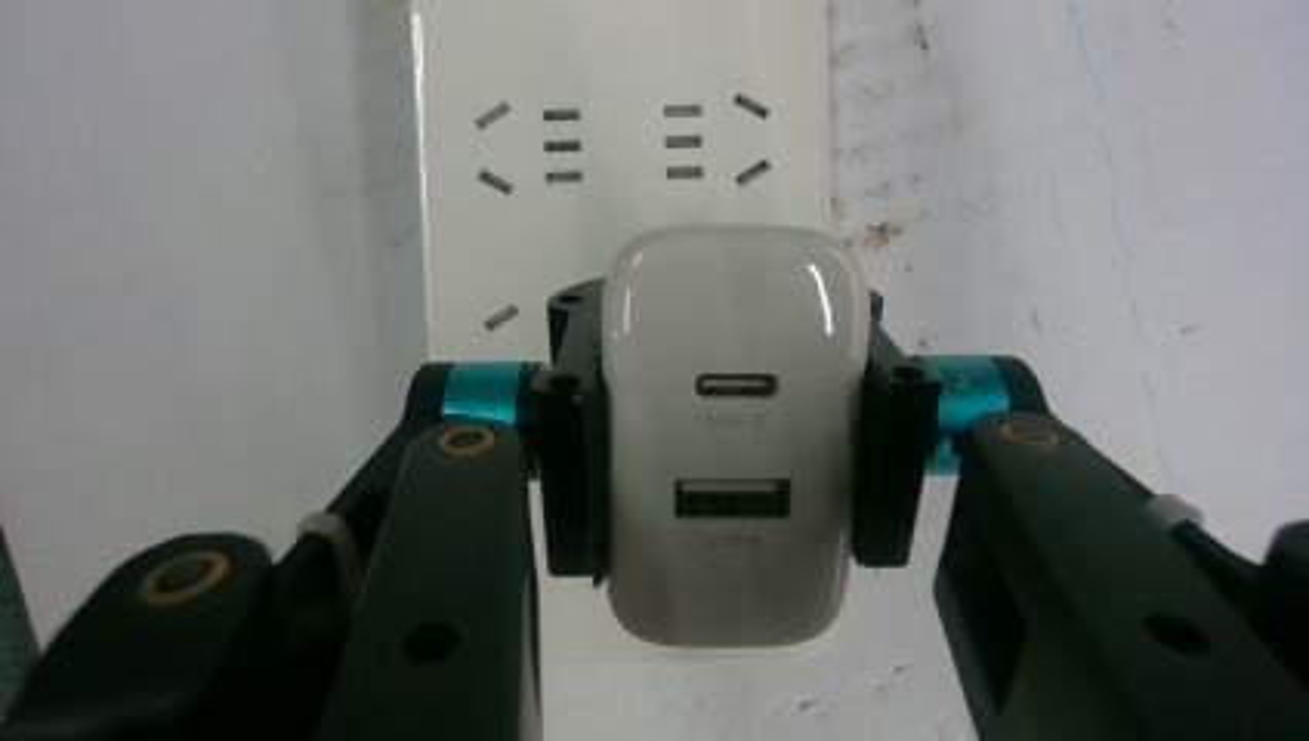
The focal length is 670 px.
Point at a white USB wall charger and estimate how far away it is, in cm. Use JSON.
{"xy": [733, 433], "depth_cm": 9.2}
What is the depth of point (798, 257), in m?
0.090
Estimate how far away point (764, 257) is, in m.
0.090
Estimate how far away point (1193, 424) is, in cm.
17.1
